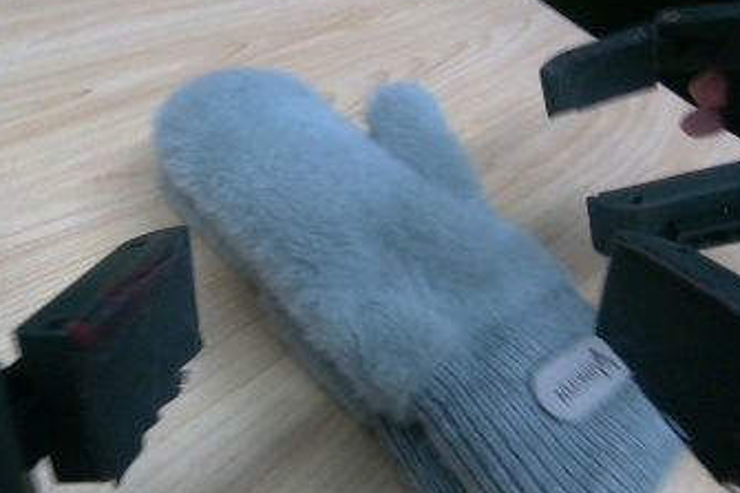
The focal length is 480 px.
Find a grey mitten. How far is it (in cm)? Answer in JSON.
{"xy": [427, 306], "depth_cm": 15.2}
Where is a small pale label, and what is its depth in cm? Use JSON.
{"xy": [582, 376], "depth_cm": 14.3}
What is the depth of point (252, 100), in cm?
17.9
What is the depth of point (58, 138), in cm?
22.8
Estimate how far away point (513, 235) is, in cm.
17.4
